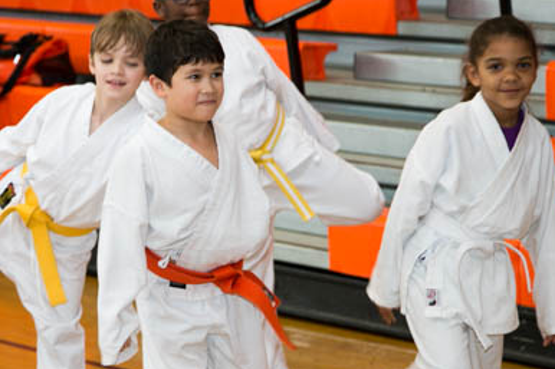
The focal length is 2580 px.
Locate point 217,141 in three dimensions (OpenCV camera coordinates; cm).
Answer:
(-14, -10, 588)

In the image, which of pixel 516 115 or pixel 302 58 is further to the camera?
pixel 302 58

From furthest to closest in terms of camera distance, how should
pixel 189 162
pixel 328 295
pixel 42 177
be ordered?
pixel 328 295
pixel 42 177
pixel 189 162

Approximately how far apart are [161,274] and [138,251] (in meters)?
0.22

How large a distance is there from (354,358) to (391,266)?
2940mm

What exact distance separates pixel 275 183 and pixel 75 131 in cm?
77

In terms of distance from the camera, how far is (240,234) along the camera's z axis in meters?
5.84

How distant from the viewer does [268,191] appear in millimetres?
7495

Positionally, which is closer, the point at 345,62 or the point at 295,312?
the point at 295,312

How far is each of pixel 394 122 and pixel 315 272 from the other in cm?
142

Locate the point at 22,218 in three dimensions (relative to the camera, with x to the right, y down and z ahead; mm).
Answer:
(-699, 94, 7052)

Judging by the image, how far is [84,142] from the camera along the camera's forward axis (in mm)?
6710

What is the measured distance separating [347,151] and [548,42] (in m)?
1.00

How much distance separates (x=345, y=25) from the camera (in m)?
12.5

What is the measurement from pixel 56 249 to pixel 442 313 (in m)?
1.37

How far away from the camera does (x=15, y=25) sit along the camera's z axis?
1418 centimetres

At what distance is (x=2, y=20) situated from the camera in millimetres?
14527

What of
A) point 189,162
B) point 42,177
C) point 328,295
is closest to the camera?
point 189,162

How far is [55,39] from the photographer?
1299 centimetres

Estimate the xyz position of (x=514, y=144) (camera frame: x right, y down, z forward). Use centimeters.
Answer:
(58, -10, 634)

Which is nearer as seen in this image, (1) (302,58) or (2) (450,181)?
(2) (450,181)

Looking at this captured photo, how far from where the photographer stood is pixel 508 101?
6.24 m

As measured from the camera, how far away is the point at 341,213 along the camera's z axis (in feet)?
23.1
